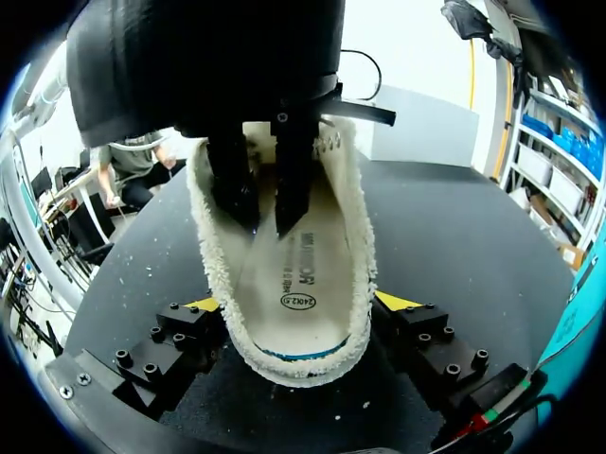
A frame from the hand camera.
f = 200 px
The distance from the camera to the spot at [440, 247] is 16cm.
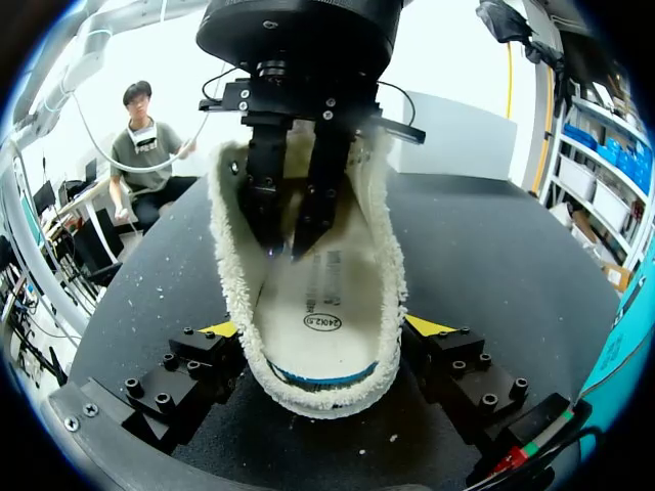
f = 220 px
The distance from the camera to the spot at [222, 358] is 7cm.
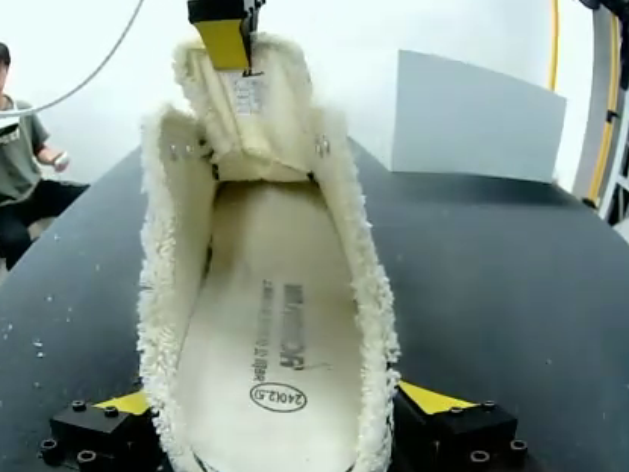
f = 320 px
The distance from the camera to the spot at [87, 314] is 15cm.
